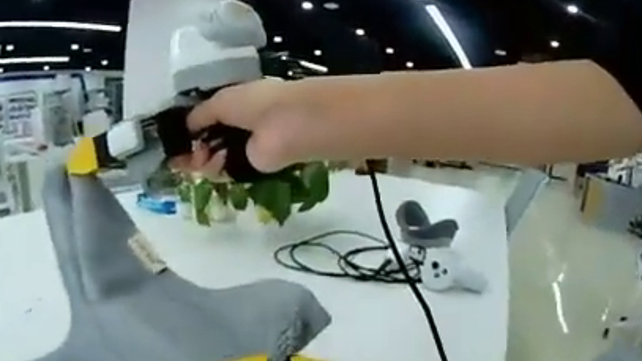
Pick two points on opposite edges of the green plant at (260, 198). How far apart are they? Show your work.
True size ≈ 30.0 cm
Edge pixels: (193, 208), (329, 189)
Size in the image = √((329 - 193)² + (208 - 189)²) = 137 px
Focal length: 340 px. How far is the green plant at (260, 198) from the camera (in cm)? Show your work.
Distance from the camera = focal length · true size / size in the image = 340 · 30.0 / 137 = 74.5 cm
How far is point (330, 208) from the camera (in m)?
1.06
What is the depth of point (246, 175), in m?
0.24
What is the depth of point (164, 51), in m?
3.06
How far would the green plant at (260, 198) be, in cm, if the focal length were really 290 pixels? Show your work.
Distance from the camera = focal length · true size / size in the image = 290 · 30.0 / 137 = 63.5 cm
